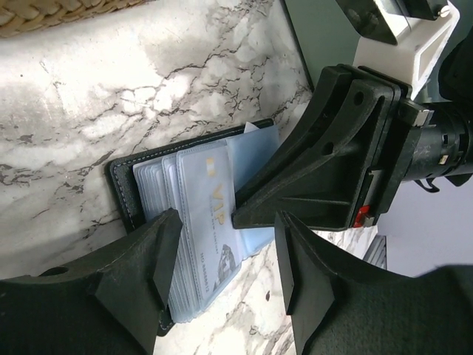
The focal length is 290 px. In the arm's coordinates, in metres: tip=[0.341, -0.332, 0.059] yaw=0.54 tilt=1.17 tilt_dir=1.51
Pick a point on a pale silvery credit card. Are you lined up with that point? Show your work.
Pale silvery credit card: at (211, 218)
Spot straight below the gripper: (193, 214)
Error right in the image ≈ 0.017 m
Error up in the image ≈ -0.004 m
Image right, in the arm's axes = (cos(yaw), sin(yaw)) = (cos(0.54), sin(0.54)) = (0.858, 0.514)
Image up, in the arm's axes = (-sin(yaw), cos(yaw)) = (-0.514, 0.858)
Move = error right × image right + error up × image up = 0.017 × (0.858, 0.514) + (-0.004) × (-0.514, 0.858) = (0.017, 0.005) m
Target = tip + move = (0.341, -0.332) + (0.017, 0.005) = (0.358, -0.327) m
Distance to move = √(0.017² + 0.005²) = 0.018 m
Lined up (within 0.02 m)? 0.018 < 0.02, so yes
